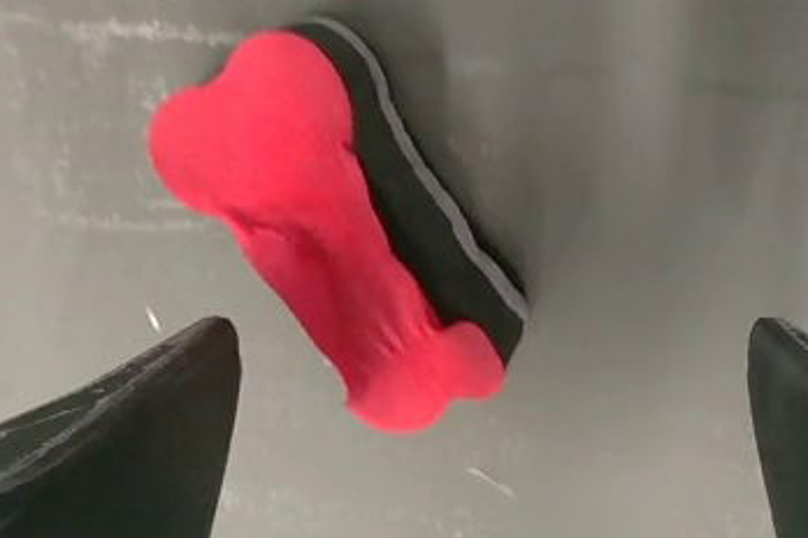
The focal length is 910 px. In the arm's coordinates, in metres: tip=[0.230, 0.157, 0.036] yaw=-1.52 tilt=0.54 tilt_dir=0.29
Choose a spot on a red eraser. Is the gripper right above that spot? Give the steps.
Red eraser: pixel (321, 219)
Where the gripper would land: (503, 311)
Error right in the picture ~ -0.029 m
Error up in the picture ~ 0.018 m
Picture right, in the arm's axes = (cos(yaw), sin(yaw)) = (cos(-1.52), sin(-1.52)) = (0.051, -0.999)
Picture up, in the arm's axes = (-sin(yaw), cos(yaw)) = (0.999, 0.051)
Move = error right * picture right + error up * picture up = -0.029 * (0.051, -0.999) + 0.018 * (0.999, 0.051) = (0.017, 0.030) m
Goal = tip + move = (0.230, 0.157) + (0.017, 0.030) = (0.247, 0.187) m
Length of the move = sqrt(0.017**2 + 0.030**2) = 0.034 m
Lined up (within 0.02 m)? 0.034 >= 0.02, so no
